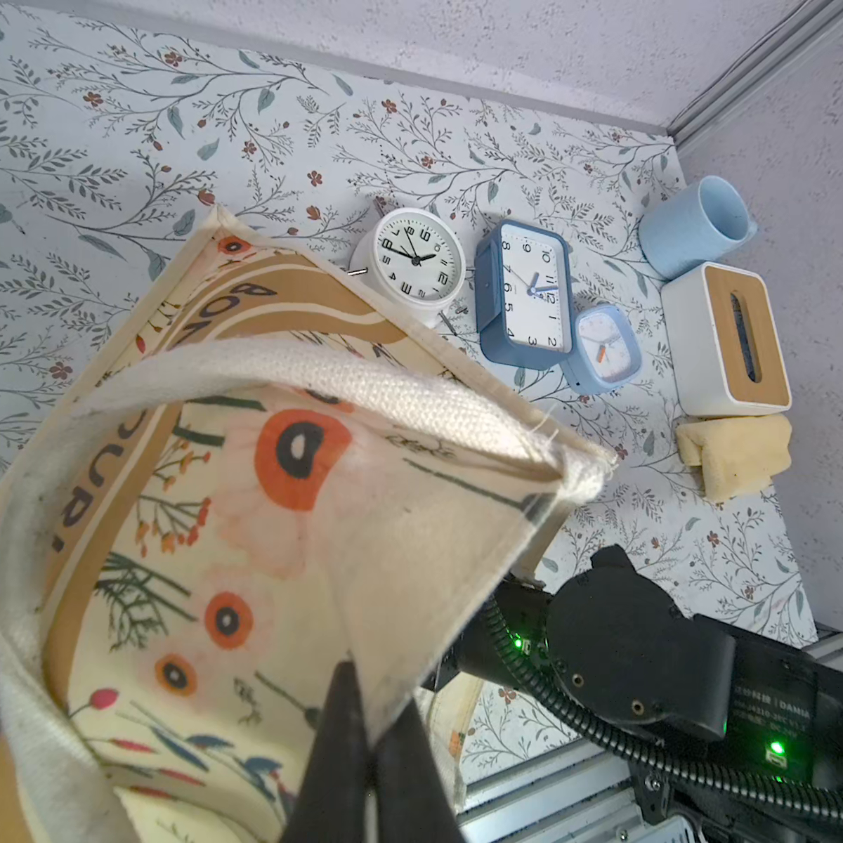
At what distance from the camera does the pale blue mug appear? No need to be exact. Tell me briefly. It's about 589 millimeters away.
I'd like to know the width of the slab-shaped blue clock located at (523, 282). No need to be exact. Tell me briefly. roughly 107 millimeters
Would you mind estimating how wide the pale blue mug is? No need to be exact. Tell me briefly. Best guess: 94 millimeters.
